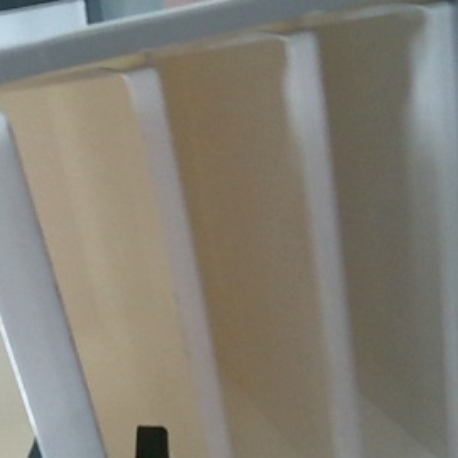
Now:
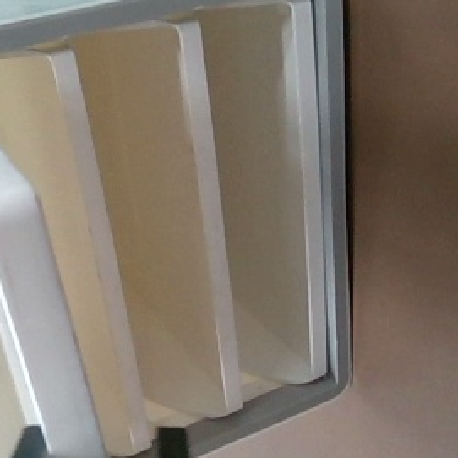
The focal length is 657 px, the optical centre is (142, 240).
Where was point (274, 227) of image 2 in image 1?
[399, 289]
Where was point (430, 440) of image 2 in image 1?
out of view
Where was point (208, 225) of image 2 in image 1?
[323, 287]
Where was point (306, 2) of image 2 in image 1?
[445, 6]
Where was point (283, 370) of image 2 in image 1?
out of view
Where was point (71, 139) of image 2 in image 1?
[153, 178]
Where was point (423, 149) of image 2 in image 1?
out of view
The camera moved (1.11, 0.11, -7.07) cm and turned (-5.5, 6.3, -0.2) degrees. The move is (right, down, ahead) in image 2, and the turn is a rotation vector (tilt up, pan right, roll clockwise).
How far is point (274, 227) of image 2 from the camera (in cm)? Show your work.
Match in image 1: (399, 289)
Lens distortion: small
Corrected for the turn = (399, 289) rotated by (5.5, -6.3, 0.2) degrees = (318, 226)
Disparity in x = 318 - 274 = 44 px
Pixels from centre = 318 - 142 = 176 px
Depth = (focal length × move right - pixels from centre × move ahead) / disparity = (657 × 1.11 - 176 × (-7.07)) / 44 = (729.27 - (-1244.32)) / 44 = 1973.59 / 44 = 44.9 cm
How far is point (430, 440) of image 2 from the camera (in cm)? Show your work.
Match in image 1: out of view, so can't triangulate
Depth by eye ≈ 38.4 cm
